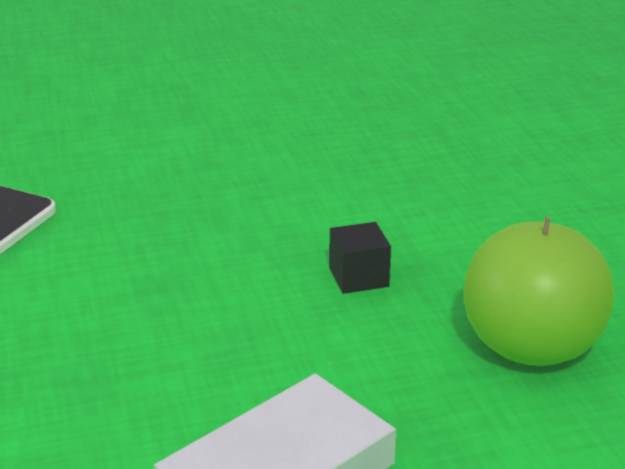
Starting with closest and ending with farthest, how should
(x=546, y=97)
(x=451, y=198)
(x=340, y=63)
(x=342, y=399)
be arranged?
1. (x=342, y=399)
2. (x=451, y=198)
3. (x=546, y=97)
4. (x=340, y=63)

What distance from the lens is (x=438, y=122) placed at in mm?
854

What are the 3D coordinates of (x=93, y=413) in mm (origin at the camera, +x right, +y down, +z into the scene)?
(-111, 91, 559)

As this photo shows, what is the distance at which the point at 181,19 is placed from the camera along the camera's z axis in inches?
41.26

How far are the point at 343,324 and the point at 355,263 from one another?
0.04 meters

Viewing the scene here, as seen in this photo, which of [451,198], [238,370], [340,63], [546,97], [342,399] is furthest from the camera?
[340,63]

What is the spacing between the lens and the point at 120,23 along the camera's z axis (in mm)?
1036

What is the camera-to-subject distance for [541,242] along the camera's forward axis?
564 millimetres

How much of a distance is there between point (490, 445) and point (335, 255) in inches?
6.46

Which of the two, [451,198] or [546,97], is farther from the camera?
[546,97]

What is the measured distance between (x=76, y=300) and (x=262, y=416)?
0.573ft

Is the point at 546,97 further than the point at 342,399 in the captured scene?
Yes

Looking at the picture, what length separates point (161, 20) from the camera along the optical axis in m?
1.05

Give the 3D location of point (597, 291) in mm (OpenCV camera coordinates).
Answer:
(144, 29, 558)

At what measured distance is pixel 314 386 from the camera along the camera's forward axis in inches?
21.33

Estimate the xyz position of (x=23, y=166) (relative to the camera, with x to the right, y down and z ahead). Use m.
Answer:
(-0.206, -0.049, 0.789)

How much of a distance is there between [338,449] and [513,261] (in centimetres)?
13.6

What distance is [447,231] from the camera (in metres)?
0.71

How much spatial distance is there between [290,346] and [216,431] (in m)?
0.10

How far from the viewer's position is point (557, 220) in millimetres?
726

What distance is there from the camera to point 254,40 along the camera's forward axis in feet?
3.28

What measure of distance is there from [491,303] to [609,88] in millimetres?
411
